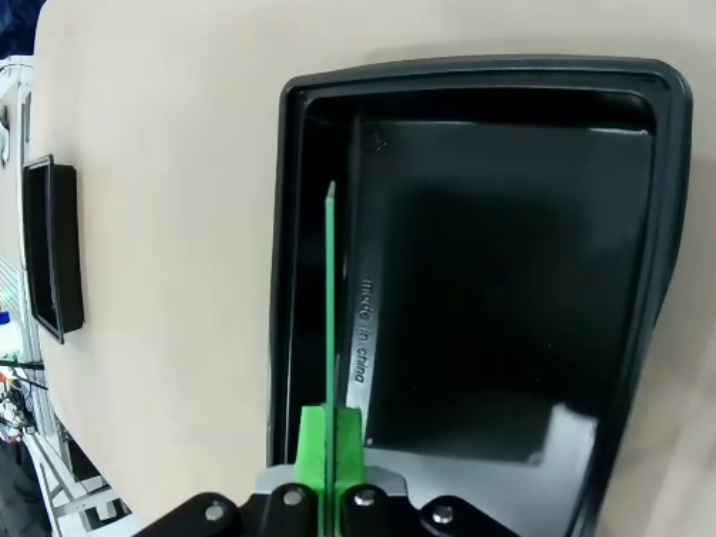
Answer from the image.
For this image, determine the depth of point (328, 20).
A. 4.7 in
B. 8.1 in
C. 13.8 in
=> B. 8.1 in
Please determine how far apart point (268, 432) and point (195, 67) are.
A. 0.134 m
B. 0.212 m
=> B. 0.212 m
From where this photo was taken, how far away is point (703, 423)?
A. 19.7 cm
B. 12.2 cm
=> B. 12.2 cm
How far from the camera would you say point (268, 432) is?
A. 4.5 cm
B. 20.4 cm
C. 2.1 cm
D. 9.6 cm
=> B. 20.4 cm
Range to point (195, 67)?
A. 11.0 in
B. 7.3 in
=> A. 11.0 in
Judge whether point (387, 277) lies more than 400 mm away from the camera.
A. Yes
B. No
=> B. No
